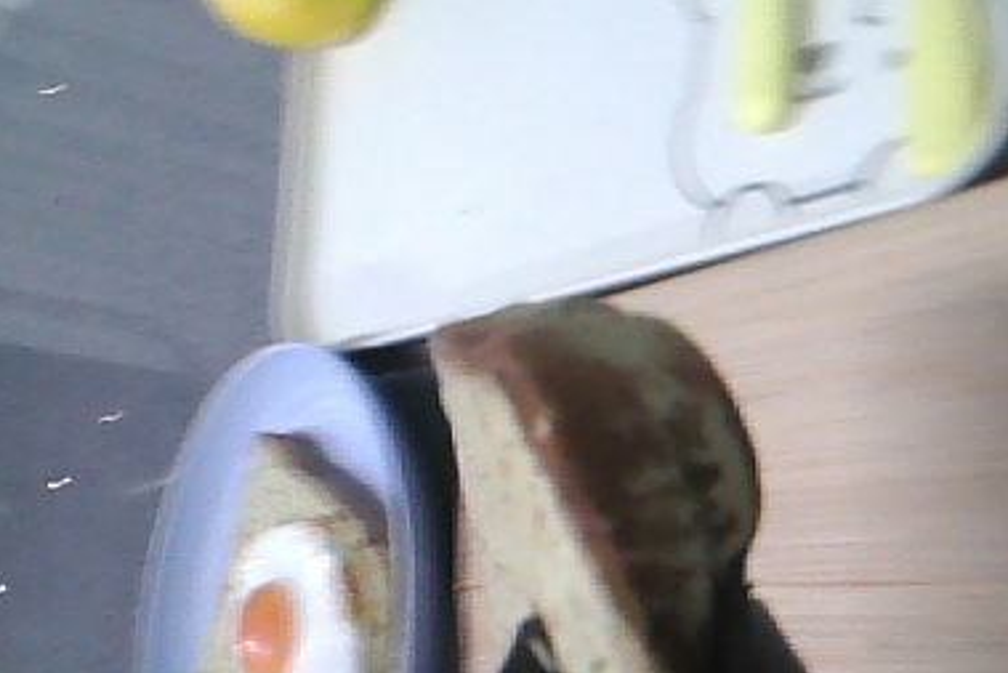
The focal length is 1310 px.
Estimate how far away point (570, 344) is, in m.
0.106
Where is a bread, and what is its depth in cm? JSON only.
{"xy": [607, 458], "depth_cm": 9.8}
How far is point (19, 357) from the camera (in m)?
0.868
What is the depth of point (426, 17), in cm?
52.4
